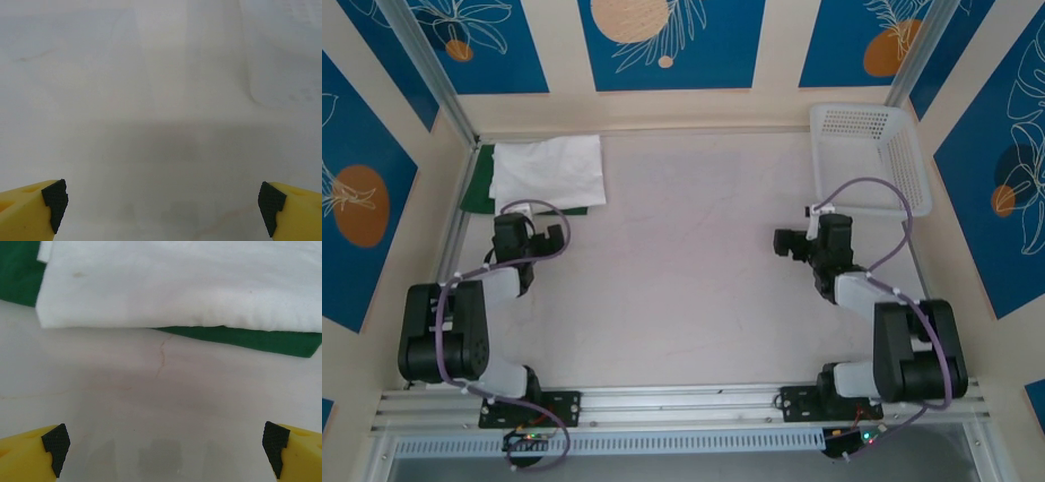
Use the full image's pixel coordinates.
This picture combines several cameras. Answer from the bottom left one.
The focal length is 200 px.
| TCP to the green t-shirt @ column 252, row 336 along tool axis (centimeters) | 8.3 |
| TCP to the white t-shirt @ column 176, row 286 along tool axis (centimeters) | 8.1 |
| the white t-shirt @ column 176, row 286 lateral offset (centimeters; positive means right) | 0.9 |
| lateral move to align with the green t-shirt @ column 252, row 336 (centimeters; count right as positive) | 7.1 |
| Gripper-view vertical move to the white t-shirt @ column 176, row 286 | up |
